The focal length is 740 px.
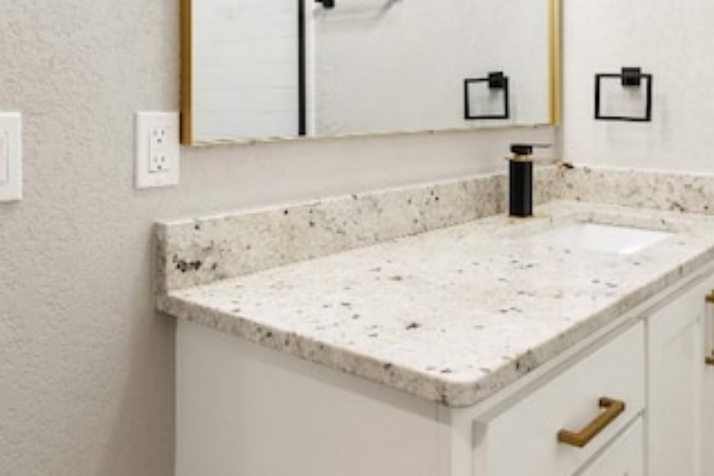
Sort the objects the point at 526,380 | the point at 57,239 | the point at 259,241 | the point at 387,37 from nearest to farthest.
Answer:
the point at 526,380
the point at 57,239
the point at 259,241
the point at 387,37

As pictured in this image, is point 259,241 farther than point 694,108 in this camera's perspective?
No

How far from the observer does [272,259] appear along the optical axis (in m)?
1.27

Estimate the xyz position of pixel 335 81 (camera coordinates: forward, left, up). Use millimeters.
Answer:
(1387, 37, 294)

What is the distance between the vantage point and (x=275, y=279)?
3.95 ft

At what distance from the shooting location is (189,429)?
3.84 ft

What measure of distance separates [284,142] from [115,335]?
411mm

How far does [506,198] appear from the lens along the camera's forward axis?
5.99ft

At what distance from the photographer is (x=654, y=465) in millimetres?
1180

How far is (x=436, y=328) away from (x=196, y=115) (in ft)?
1.66

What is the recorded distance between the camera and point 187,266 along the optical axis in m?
1.16

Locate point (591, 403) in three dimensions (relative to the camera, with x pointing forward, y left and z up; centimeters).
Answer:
(100, -32, -22)

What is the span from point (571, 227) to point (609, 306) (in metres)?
0.77

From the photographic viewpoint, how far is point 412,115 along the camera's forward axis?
157cm

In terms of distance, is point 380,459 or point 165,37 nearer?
point 380,459

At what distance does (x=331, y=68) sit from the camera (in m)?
1.37

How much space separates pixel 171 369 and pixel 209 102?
1.34 ft

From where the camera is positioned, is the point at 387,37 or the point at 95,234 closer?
the point at 95,234

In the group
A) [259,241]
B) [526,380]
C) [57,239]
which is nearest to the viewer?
[526,380]

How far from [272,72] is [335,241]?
322mm

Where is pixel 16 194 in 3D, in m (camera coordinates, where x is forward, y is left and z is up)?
(1.00, 0.42, 0.06)

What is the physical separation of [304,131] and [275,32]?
7.1 inches

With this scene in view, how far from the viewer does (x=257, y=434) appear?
3.41 ft
